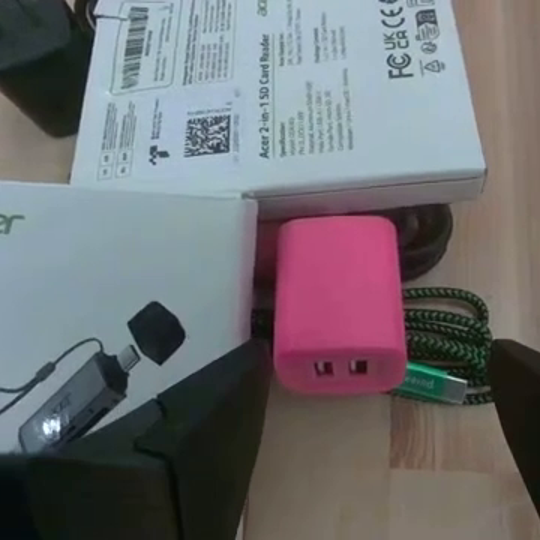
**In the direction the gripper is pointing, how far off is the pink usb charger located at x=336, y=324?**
About 0.3 inches along the axis.

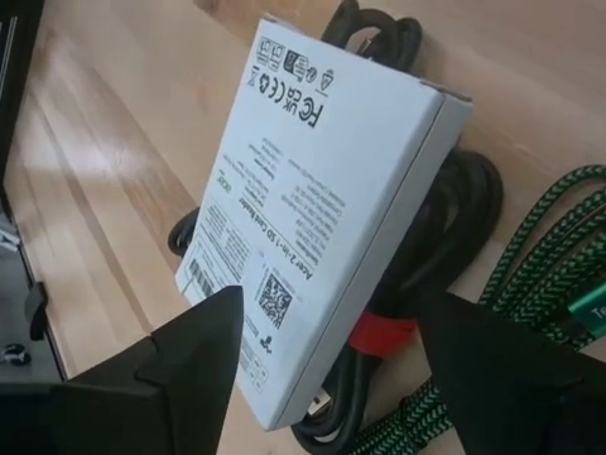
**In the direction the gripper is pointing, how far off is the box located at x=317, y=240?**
About 0.4 inches along the axis.

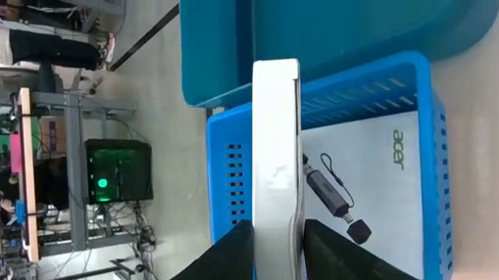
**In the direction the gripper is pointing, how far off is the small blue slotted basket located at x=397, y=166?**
About 2.0 inches along the axis.

